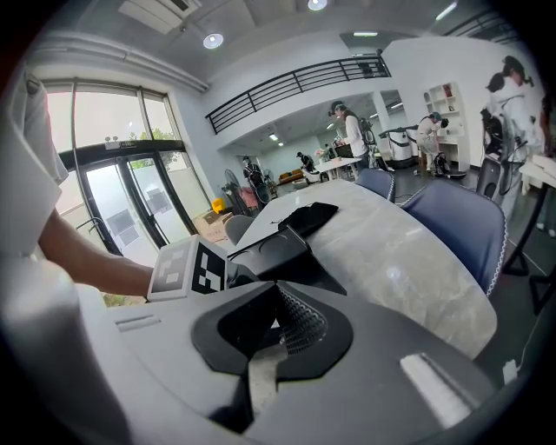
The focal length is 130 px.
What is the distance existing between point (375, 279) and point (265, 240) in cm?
29.7

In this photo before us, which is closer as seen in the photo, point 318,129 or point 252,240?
point 252,240

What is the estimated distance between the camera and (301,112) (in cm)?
316.8

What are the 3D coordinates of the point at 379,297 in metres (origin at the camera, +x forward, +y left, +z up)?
(0.176, -0.177, -0.140)

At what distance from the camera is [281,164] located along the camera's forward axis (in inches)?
204.14

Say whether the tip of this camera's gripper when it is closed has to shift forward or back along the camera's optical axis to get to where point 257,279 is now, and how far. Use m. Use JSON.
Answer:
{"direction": "forward", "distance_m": 0.144}

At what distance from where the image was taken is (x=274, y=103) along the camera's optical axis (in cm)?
297.7

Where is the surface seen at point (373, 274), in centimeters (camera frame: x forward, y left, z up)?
(22.1, -19.5, -11.5)

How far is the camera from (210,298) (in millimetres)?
69

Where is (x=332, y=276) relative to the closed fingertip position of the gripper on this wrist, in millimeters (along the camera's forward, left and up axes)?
(95, -98, -46)

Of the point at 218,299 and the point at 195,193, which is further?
the point at 195,193

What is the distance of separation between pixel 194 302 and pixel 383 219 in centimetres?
47.8

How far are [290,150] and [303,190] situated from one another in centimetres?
464.4

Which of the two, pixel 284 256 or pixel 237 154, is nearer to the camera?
pixel 284 256

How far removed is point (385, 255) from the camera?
0.243m

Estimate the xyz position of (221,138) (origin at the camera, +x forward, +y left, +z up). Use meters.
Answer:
(3.633, 1.798, 2.534)

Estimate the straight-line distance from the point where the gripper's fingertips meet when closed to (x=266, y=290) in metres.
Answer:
0.020

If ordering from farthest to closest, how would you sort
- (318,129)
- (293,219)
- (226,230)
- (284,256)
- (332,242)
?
(318,129), (226,230), (293,219), (332,242), (284,256)

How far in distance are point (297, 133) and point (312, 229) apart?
536.2cm

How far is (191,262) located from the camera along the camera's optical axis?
10.7cm

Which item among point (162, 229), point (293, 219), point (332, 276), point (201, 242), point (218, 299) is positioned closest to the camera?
point (218, 299)

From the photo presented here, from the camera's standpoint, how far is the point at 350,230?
14.84 inches

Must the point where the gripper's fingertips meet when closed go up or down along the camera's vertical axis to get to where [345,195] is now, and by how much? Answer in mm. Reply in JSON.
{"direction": "up", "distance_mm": 166}

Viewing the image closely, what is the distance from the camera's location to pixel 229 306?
0.210 feet

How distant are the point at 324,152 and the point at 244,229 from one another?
87.15 inches

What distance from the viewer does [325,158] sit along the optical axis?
239.5 cm

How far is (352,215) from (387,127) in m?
4.226
